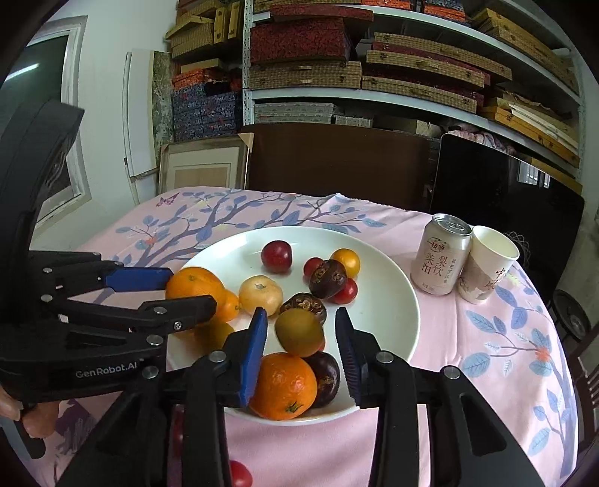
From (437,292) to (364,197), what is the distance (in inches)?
31.84

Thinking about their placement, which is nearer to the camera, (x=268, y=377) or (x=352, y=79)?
(x=268, y=377)

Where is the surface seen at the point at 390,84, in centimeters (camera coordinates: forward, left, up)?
(71.7, -37.5, 71.9)

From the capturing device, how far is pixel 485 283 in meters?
0.210

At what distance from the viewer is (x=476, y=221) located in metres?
0.769

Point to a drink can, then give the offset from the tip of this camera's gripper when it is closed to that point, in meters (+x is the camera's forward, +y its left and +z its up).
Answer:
[441,258], offset (0.098, -0.158, 0.033)

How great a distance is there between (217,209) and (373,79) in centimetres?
85.6

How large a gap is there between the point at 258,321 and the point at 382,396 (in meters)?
0.066

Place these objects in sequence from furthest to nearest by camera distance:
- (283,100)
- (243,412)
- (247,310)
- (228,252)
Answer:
(283,100)
(228,252)
(247,310)
(243,412)

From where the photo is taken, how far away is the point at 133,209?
462mm

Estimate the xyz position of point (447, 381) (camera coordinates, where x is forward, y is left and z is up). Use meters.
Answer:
(0.060, -0.052, -0.045)

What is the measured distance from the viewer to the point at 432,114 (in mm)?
814

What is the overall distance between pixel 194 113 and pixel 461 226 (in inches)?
57.92

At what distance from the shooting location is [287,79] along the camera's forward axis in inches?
32.26

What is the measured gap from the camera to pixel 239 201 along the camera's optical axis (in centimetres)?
46.2

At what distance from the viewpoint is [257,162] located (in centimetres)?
106.1

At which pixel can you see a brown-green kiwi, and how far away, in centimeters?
(299, 331), 12.1 centimeters

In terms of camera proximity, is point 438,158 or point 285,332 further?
point 438,158

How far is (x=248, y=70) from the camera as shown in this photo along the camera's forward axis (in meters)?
0.838

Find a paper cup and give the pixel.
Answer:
[486,269]
